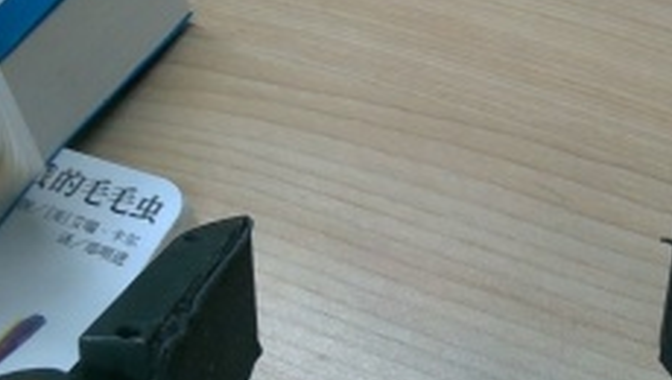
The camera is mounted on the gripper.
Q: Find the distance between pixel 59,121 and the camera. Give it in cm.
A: 18.1 cm
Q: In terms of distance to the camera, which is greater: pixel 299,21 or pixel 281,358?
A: Pixel 299,21
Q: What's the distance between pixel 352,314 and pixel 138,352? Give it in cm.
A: 9.3 cm
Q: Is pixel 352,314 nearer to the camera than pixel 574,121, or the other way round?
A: Pixel 352,314
